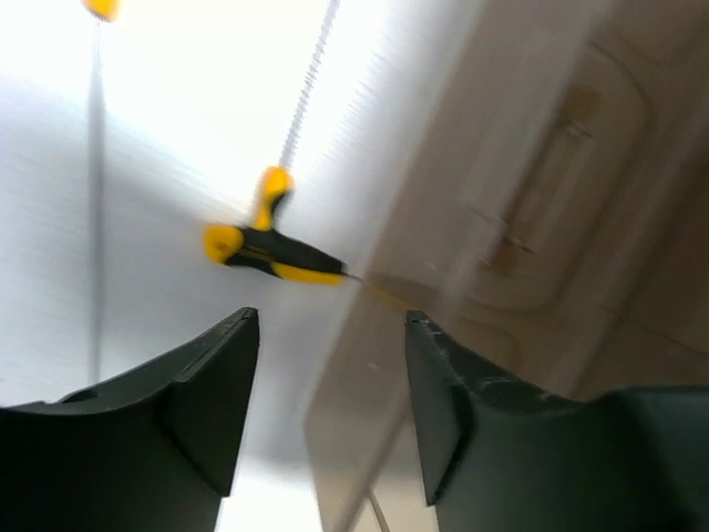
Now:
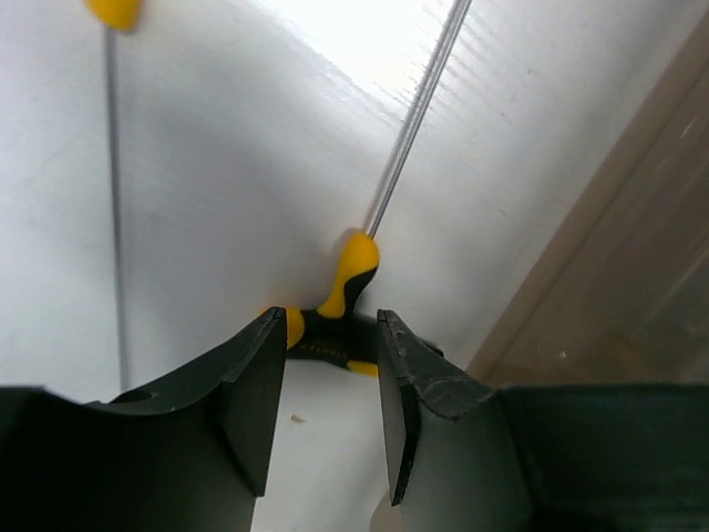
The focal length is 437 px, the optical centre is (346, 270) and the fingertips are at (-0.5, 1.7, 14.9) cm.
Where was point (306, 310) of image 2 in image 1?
[241, 227]
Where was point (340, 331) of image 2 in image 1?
[267, 241]
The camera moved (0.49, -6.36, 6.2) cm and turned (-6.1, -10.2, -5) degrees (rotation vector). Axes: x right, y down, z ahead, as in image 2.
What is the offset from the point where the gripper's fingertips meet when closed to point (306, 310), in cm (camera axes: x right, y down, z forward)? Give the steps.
In image 1: (241, 227)
Lens distortion: small
Without the rotation = (241, 227) rotated by (6.1, 10.2, 5) degrees = (326, 175)
Shift in y = 175 - 310 = -135 px
Pixels from centre = 175 - 270 = -95 px
Depth = (focal length * move down - pixels from centre * move ahead) / shift = (437 * (-6.36) - (-95) * 6.2) / (-135) = (-2779.32 - (-589)) / (-135) = -2190.32 / (-135) = 16.2 cm
Right of the camera = (x - centre x) * depth / focal length = (306 - 346) * 16.2 / 437 = -1.5 cm
Down from the camera = (y - centre y) * depth / focal length = (310 - 270) * 16.2 / 437 = 1.5 cm
Offset = (right, down, depth) - fingertips = (-1.5, 1.5, 16.2) - (-0.5, 1.7, 14.9) = (-1.0, -0.2, 1.3) cm
Is that point where the fingertips would close? maybe
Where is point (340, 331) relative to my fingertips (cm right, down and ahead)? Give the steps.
In image 1: (267, 241)
Lens distortion: small
Without the rotation = (267, 241) rotated by (6.1, 10.2, 5) degrees = (350, 191)
Shift in y = 191 - 331 = -140 px
Pixels from centre = 191 - 270 = -79 px
Depth = (focal length * move down - pixels from centre * move ahead) / shift = (437 * (-6.36) - (-79) * 6.2) / (-140) = (-2779.32 - (-489.8)) / (-140) = -2289.52 / (-140) = 16.4 cm
Right of the camera = (x - centre x) * depth / focal length = (340 - 346) * 16.4 / 437 = -0.2 cm
Down from the camera = (y - centre y) * depth / focal length = (331 - 270) * 16.4 / 437 = 2.3 cm
Offset = (right, down, depth) - fingertips = (-0.2, 2.3, 16.4) - (-0.5, 1.7, 14.9) = (0.3, 0.6, 1.5) cm
Is that point where the fingertips would close? maybe
